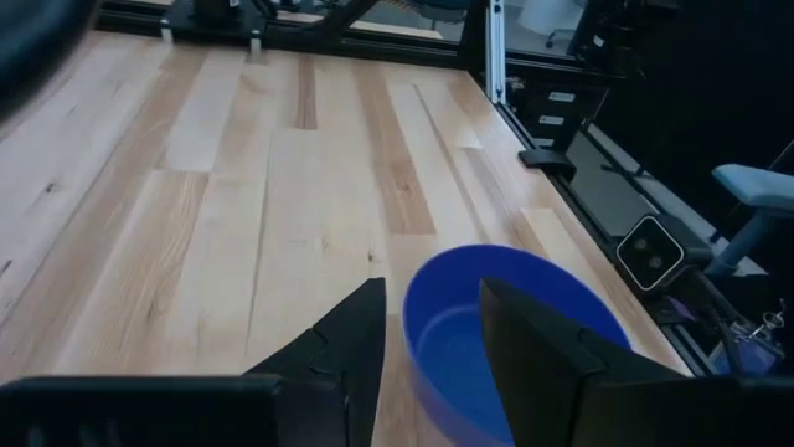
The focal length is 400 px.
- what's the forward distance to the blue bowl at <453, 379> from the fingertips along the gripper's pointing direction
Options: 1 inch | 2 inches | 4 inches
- 4 inches
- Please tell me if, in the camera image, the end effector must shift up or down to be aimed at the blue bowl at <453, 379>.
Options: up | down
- down
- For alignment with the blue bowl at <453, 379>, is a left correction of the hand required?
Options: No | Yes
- No
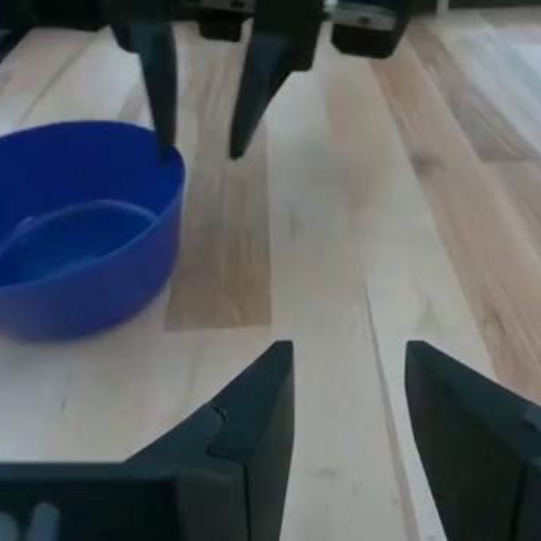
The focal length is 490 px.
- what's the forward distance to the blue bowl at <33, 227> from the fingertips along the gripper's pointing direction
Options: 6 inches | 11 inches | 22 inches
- 6 inches
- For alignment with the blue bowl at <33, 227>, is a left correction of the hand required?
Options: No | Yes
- Yes
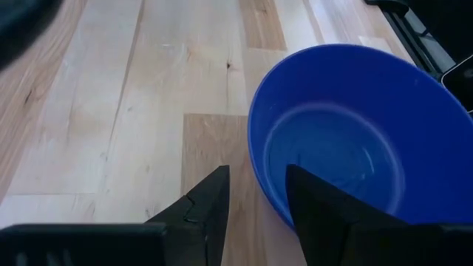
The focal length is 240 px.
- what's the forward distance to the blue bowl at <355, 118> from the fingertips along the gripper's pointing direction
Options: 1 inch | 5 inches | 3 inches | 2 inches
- 3 inches
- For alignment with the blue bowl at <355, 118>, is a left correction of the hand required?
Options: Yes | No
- No
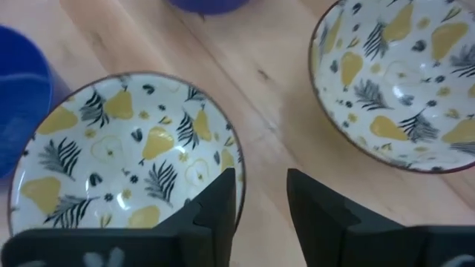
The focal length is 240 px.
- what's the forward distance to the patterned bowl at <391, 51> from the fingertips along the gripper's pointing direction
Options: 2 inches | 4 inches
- 4 inches
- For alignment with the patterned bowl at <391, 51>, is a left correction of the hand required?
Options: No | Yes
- No
